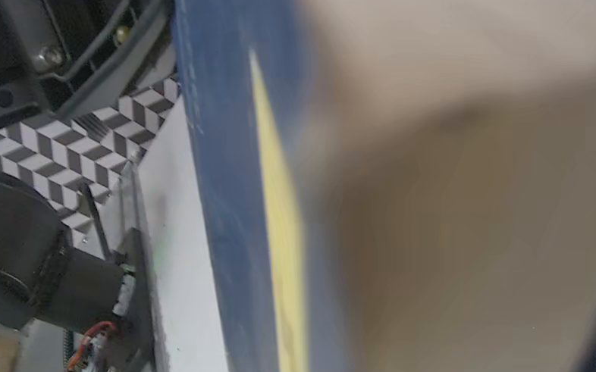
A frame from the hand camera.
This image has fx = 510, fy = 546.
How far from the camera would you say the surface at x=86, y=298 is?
15.1 inches

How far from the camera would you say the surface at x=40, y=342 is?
22.2 inches

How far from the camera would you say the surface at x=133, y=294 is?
15.6 inches

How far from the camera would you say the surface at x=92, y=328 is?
15.3 inches

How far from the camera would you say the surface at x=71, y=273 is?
15.0 inches

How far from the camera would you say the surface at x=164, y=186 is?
18.6 inches

